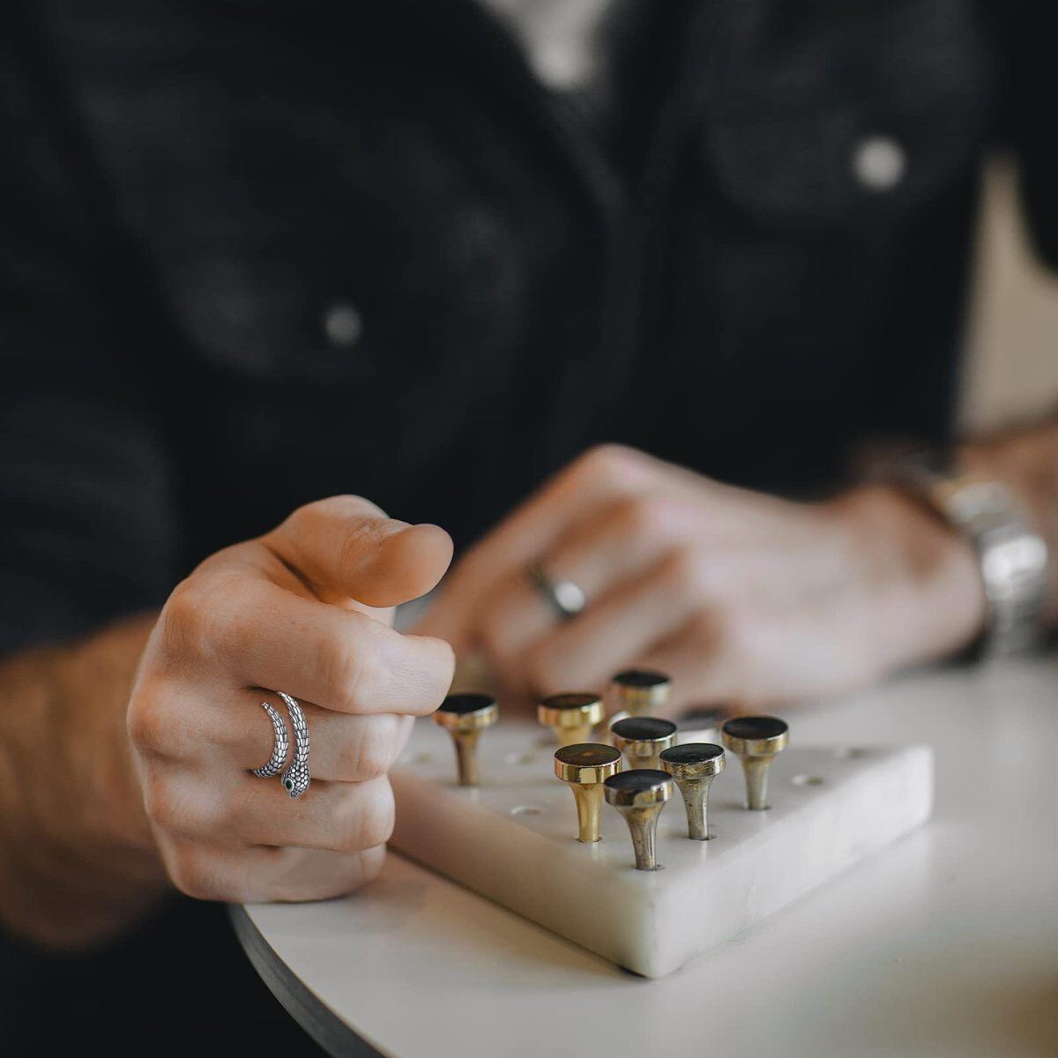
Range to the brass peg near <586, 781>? 37.7 centimetres
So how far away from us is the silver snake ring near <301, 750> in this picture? 38.3 centimetres
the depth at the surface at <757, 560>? 56.6 centimetres
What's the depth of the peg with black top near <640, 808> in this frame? 36.4 centimetres
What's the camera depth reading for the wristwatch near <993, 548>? 60.7 centimetres
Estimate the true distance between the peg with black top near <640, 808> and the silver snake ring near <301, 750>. 8.0 centimetres
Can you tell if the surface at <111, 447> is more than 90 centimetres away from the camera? no
